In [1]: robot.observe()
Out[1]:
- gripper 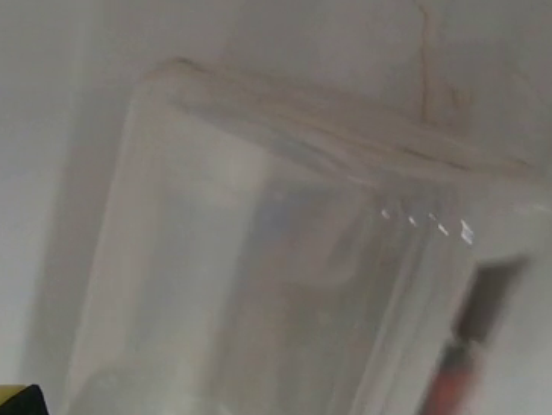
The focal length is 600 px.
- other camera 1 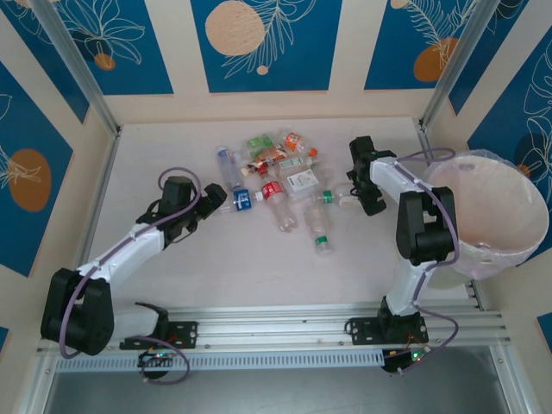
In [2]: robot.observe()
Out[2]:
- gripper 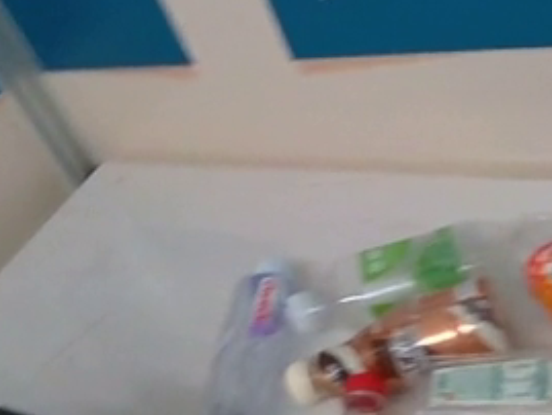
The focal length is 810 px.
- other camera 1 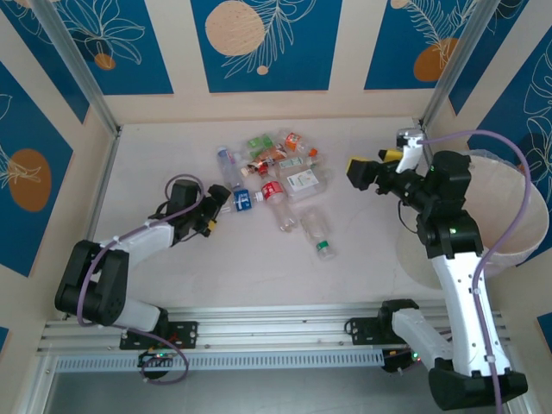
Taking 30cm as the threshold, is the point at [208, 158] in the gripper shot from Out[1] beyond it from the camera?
No

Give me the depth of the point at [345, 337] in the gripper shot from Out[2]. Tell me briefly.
Roughly 61.7cm.

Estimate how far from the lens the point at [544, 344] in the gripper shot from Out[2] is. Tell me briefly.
52.1cm from the camera.

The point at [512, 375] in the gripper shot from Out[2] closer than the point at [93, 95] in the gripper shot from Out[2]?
Yes

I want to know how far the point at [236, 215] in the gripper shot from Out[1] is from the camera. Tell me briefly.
The depth is 14.1cm.

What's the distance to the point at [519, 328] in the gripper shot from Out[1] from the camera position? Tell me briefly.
The depth is 12.8cm.

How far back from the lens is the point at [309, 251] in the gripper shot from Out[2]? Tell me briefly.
I'd estimate 73.7cm.

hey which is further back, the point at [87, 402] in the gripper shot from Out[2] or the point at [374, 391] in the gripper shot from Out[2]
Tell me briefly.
The point at [87, 402] in the gripper shot from Out[2] is further away.

